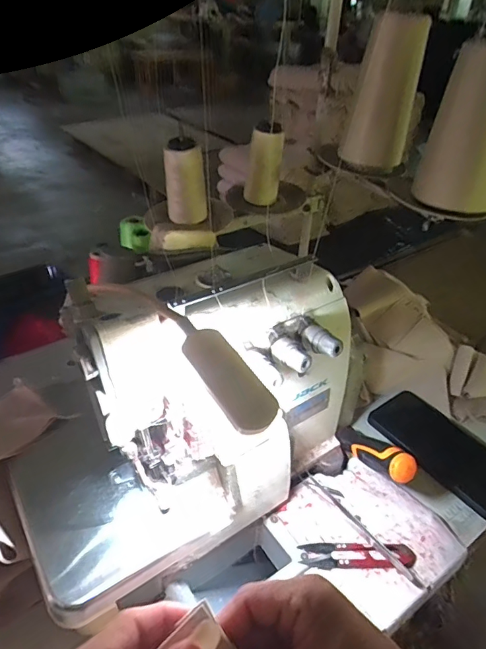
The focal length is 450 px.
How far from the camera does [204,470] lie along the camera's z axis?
381mm

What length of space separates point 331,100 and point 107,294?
0.472m

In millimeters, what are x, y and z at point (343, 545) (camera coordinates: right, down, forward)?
(96, 212, 428)

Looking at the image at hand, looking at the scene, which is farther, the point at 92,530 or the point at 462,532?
the point at 462,532

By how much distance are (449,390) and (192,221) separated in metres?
0.407

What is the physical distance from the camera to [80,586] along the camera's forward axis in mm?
292

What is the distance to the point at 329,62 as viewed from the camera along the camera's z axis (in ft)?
2.024

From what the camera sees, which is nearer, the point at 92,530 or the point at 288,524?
the point at 92,530

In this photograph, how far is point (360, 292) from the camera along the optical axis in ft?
2.128

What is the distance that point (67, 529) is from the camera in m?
0.326

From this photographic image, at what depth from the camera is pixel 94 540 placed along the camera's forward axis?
321 millimetres

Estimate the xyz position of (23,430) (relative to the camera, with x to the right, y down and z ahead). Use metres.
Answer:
(-0.192, 0.093, 0.389)

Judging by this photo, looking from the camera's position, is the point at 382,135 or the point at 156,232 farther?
the point at 382,135

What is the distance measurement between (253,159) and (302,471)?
432 mm

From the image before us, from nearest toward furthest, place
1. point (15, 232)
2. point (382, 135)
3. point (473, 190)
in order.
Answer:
point (473, 190)
point (382, 135)
point (15, 232)

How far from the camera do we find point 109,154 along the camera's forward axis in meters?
2.504

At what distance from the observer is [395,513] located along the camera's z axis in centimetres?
44.9

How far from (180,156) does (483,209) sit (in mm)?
372

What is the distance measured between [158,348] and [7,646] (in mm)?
317

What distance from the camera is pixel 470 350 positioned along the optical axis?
586 mm

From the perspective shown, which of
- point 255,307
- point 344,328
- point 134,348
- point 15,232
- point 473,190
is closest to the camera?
point 134,348

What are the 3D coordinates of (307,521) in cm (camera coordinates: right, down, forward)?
(6.4, 19.6, 44.4)

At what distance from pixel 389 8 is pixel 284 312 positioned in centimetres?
39.7
